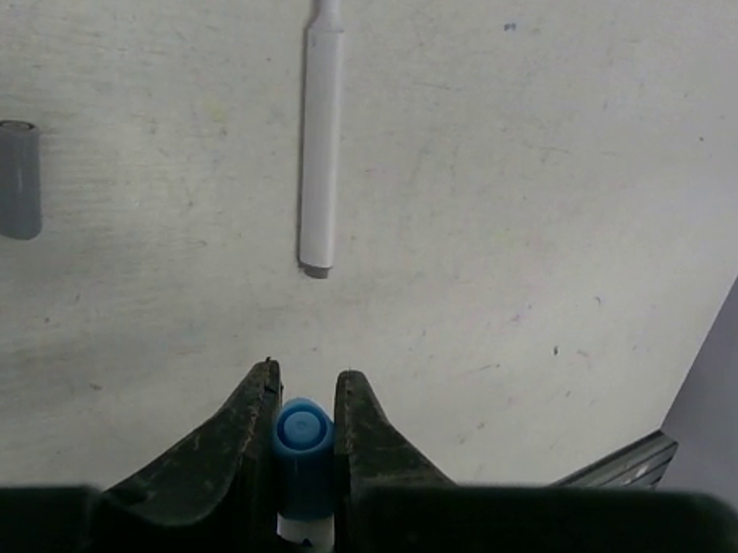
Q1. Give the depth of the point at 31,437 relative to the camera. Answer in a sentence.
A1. I'd say 8.3 inches.

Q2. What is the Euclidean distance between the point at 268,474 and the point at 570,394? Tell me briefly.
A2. Straight line: 17.3 inches.

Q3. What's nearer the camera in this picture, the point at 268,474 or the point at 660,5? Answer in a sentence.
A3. It's the point at 268,474.

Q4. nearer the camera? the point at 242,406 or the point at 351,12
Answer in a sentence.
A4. The point at 242,406 is the nearer one.

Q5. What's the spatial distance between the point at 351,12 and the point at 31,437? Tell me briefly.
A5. roughly 7.2 inches

